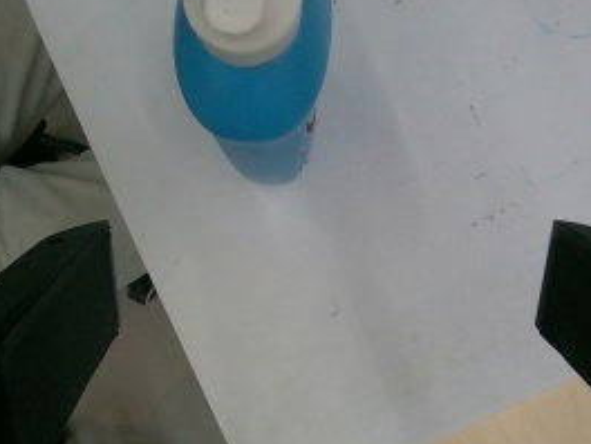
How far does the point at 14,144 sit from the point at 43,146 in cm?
3.3

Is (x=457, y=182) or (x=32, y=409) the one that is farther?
(x=457, y=182)

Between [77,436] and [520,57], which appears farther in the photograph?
[77,436]

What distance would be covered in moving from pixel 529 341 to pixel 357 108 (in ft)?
0.610

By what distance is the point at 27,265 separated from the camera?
0.253 ft

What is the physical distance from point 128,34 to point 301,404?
0.269 m

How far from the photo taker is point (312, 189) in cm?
31.7

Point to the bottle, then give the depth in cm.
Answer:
(256, 52), 13.5 cm

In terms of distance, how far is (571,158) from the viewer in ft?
1.036

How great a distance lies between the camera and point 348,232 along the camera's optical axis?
0.317m

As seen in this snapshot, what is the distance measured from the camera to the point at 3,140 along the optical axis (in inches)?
19.62

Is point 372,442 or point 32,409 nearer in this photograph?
point 32,409

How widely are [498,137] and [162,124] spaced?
8.62 inches

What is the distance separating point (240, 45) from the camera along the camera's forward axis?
13.2 centimetres

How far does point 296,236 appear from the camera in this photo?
0.317 m

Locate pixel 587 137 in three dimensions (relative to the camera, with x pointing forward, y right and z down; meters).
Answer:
(0.316, 0.188, -0.054)

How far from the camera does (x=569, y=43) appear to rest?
1.037 ft

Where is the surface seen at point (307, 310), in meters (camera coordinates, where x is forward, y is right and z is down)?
(0.317, 0.008, 0.057)
